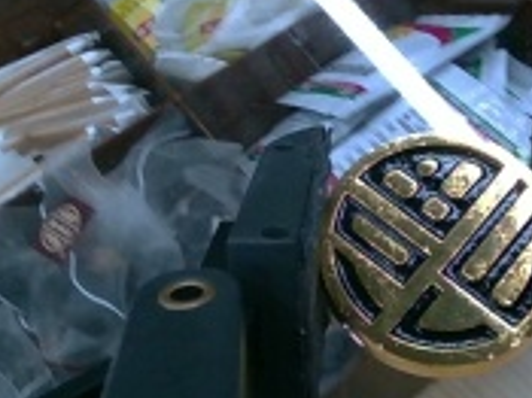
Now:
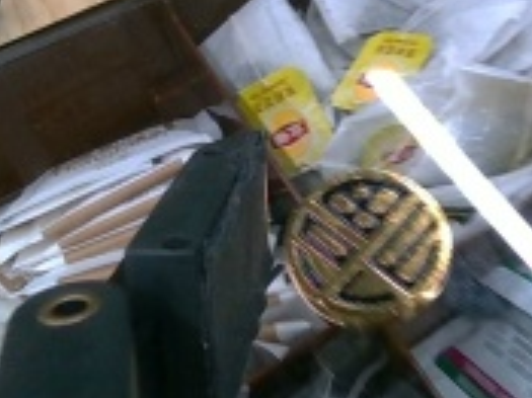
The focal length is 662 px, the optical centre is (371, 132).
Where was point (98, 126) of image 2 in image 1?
[16, 47]
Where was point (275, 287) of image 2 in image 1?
[118, 99]
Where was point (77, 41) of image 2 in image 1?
out of view
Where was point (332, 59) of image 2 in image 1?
out of view
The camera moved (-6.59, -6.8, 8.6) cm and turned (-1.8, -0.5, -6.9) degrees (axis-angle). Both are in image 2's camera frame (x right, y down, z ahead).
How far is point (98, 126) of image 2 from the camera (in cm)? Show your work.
Same point in image 1: (16, 47)
Lens distortion: small
With the camera's turn undone = (16, 47) rotated by (1.8, 0.5, 6.9) degrees = (35, -16)
Shift in y = -16 - 126 = -142 px
Pixels from centre = -16 - 132 = -148 px
Depth = (focal length * move down - pixels from centre * move ahead) / shift = (662 * (-6.8) - (-148) * 8.6) / (-142) = (-4501.6 - (-1272.8)) / (-142) = -3228.8 / (-142) = 22.7 cm
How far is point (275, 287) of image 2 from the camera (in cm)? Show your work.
Same point in image 1: (118, 99)
Lens distortion: small
With the camera's turn undone = (118, 99) rotated by (1.8, 0.5, 6.9) degrees = (131, 48)
Shift in y = 48 - 287 = -239 px
Pixels from centre = 48 - 132 = -84 px
Depth = (focal length * move down - pixels from centre * move ahead) / shift = (662 * (-6.8) - (-84) * 8.6) / (-239) = (-4501.6 - (-722.4)) / (-239) = -3779.2 / (-239) = 15.8 cm
